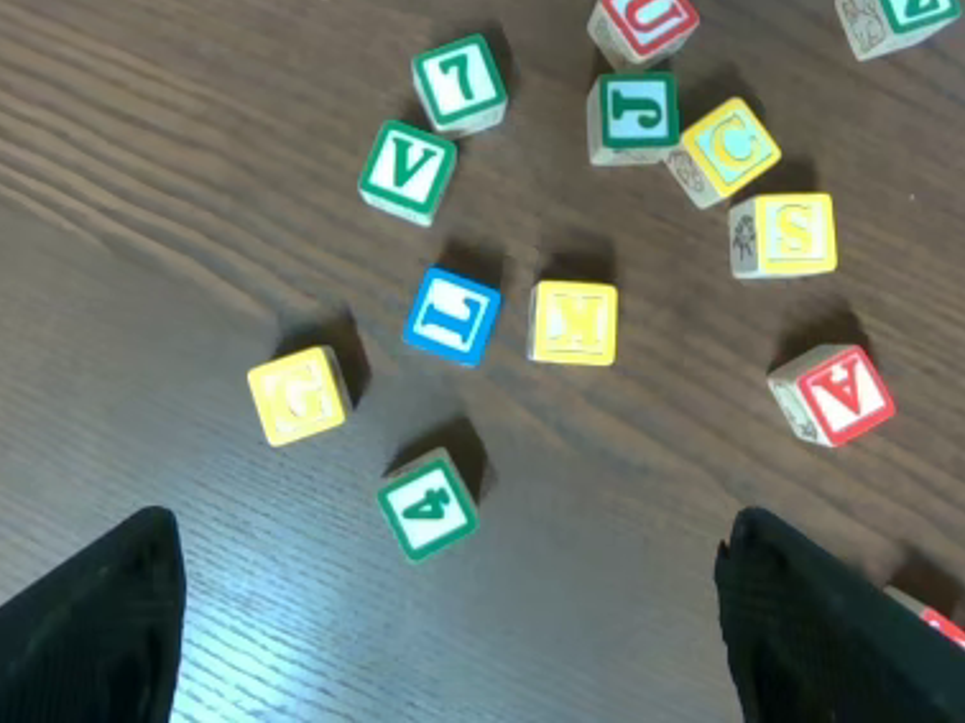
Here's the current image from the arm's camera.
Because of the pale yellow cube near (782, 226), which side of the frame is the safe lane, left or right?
left

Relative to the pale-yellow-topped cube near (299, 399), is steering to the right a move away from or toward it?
away from

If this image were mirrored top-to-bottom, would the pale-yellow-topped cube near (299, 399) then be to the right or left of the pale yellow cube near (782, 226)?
left

